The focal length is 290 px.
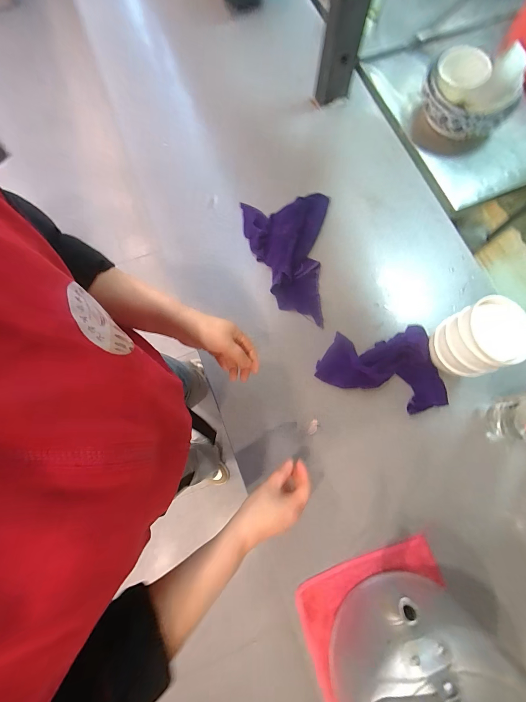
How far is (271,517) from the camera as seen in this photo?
1.203ft

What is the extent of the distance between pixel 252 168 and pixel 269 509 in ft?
4.76

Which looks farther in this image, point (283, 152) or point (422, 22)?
point (283, 152)

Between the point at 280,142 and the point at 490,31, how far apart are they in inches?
24.08

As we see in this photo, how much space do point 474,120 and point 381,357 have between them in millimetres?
556

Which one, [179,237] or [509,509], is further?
[179,237]

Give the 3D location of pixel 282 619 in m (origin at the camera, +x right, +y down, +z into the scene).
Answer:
(0.079, 1.087, 1.158)

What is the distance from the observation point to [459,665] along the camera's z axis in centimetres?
30.7

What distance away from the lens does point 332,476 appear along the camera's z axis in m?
0.51

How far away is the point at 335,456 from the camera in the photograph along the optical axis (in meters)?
0.51

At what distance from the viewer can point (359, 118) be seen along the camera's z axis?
26.35 inches

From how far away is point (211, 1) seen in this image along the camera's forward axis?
0.76 m

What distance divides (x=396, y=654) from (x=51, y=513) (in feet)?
1.32

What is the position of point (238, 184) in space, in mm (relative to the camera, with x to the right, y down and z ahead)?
(-128, -870, 1499)

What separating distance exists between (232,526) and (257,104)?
1313 millimetres

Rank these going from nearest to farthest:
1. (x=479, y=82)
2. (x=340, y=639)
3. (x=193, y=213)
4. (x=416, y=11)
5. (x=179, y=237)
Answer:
1. (x=340, y=639)
2. (x=479, y=82)
3. (x=416, y=11)
4. (x=193, y=213)
5. (x=179, y=237)

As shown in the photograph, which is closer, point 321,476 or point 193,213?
point 321,476

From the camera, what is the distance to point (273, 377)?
1.756ft

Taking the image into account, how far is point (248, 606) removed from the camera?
1.20m

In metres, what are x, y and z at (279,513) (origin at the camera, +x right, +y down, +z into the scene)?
(0.022, 0.210, 0.369)

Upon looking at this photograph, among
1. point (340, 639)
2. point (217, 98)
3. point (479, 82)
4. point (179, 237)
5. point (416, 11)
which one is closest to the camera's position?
point (340, 639)

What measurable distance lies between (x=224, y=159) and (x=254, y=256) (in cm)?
112.9

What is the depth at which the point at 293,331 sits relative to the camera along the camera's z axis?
557mm
